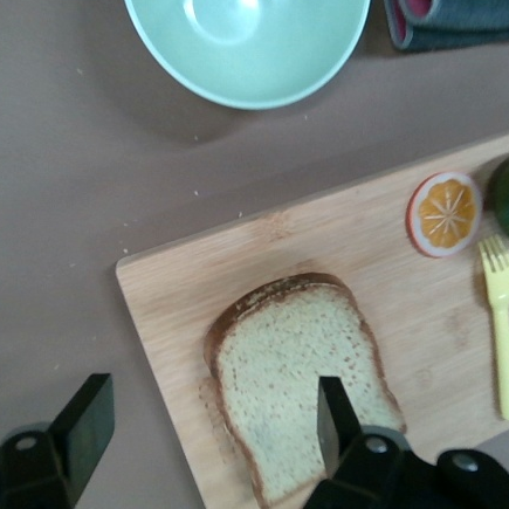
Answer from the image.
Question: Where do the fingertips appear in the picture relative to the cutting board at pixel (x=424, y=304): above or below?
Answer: Below

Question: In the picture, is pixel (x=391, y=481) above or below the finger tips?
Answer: Below

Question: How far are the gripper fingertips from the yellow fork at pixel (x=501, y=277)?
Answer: Approx. 247 mm

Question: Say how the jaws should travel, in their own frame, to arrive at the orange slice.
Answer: 144 mm right, then 56 mm up, then 144 mm forward

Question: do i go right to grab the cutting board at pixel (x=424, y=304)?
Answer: Yep

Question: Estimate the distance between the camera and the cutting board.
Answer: Approx. 319 mm

